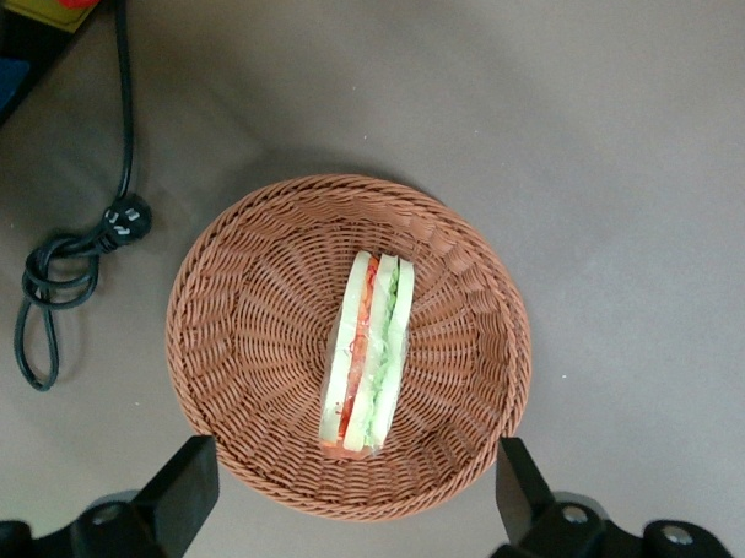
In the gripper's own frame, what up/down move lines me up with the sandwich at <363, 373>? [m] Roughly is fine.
0.03 down

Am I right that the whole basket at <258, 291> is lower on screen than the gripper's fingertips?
no

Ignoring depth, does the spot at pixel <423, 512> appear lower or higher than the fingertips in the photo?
lower

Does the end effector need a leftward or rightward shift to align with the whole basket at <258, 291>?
left

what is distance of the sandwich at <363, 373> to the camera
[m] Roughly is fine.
0.33

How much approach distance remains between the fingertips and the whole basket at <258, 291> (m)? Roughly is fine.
0.26

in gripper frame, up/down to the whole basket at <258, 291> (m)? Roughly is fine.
0.01 up

